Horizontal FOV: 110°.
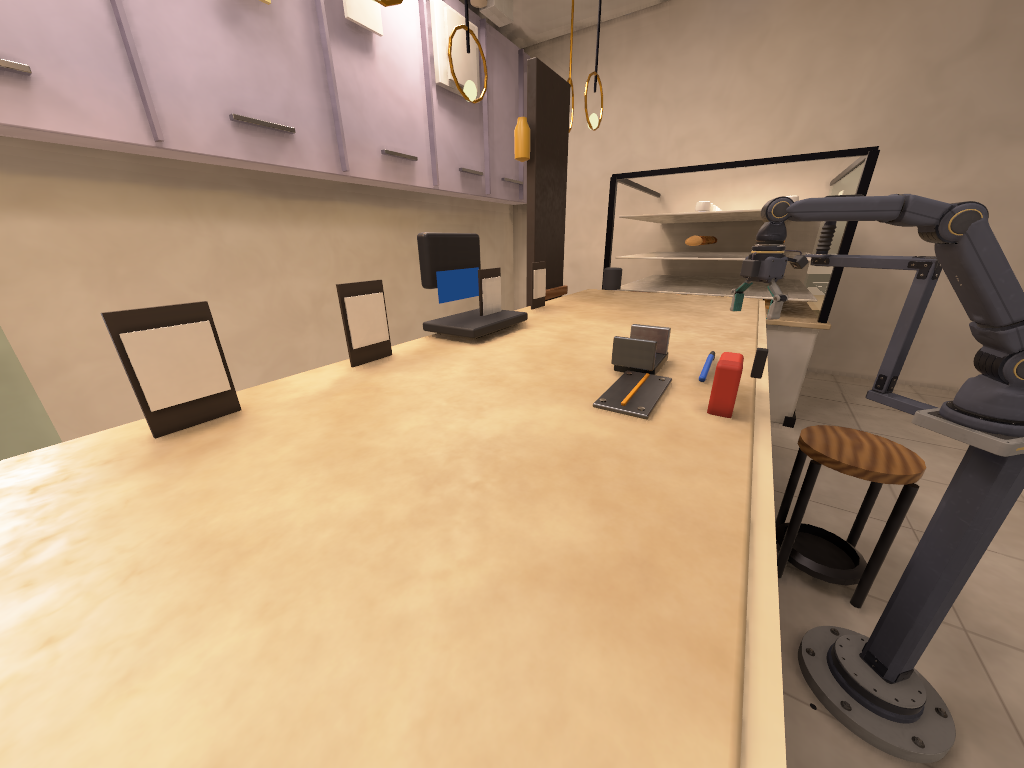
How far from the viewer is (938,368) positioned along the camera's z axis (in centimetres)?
345.0

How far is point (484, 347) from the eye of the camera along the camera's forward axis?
137.1 cm

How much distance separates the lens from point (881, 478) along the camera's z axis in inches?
49.11

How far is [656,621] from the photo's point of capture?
0.380 m

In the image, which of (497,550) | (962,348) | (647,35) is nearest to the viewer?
(497,550)

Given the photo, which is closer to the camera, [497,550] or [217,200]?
[497,550]

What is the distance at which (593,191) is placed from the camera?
4.611 m

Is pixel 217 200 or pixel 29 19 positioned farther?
pixel 217 200

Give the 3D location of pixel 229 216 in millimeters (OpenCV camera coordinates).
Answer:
(-1958, -1161, 2511)

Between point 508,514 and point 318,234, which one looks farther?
point 318,234

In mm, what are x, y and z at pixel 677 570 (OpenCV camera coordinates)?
(200, 225, 438)

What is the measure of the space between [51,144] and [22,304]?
32.64 inches

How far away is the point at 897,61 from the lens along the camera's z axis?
9.896 ft

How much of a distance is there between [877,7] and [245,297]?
18.270 ft

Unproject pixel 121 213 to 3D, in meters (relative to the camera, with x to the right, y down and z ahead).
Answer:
(-2.252, -0.983, 2.088)

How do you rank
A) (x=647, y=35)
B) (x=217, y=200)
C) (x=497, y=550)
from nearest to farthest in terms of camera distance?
1. (x=497, y=550)
2. (x=217, y=200)
3. (x=647, y=35)

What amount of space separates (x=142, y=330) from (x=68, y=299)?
2170 mm

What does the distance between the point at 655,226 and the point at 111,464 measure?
16.032ft

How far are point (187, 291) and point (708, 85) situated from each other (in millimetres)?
4991

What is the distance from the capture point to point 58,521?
52.8 centimetres

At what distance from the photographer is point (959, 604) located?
144.9 centimetres

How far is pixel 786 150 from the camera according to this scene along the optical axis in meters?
3.542

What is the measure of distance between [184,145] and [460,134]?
7.980 feet
